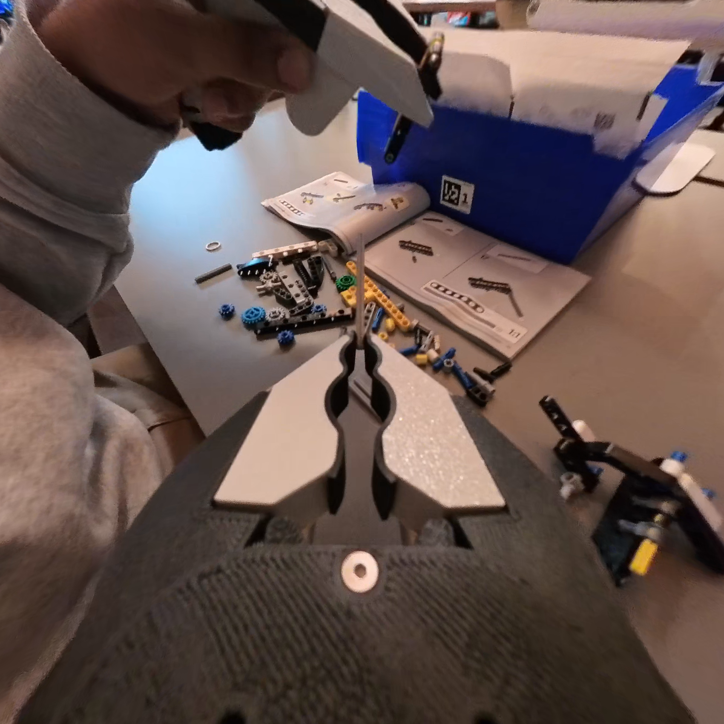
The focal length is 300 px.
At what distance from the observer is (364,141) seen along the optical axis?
369 mm

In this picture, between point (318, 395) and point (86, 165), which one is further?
point (86, 165)

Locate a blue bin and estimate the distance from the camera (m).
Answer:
[529, 172], 0.256 m

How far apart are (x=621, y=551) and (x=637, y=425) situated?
0.090 metres

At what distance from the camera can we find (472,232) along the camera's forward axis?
1.063ft

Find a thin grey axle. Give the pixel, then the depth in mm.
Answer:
[359,290], 158 mm

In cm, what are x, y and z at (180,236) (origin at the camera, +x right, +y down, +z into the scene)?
(-22.2, -15.4, 37.1)

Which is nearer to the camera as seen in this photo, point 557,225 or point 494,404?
point 494,404

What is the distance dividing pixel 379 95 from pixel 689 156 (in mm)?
498

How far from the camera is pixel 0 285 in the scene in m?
0.191

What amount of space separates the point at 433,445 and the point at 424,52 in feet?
0.654

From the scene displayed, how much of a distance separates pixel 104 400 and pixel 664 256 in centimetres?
49.8

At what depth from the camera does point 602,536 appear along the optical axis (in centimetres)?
14.7

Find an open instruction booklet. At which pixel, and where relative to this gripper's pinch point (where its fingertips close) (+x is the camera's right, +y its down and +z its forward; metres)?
(470, 274), offset (0.101, -0.067, 0.131)

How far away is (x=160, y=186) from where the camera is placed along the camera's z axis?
46.5cm

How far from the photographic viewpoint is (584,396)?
0.676 ft

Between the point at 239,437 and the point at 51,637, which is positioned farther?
the point at 51,637

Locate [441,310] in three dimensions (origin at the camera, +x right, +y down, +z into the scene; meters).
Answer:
(0.067, -0.043, 0.254)

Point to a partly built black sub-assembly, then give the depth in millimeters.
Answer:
(646, 501), 146 millimeters

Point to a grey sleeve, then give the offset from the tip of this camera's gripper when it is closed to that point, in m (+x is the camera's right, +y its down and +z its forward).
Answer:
(51, 352), offset (-0.184, 0.009, 0.027)

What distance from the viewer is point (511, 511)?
63 millimetres

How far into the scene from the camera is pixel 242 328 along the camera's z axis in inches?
10.55
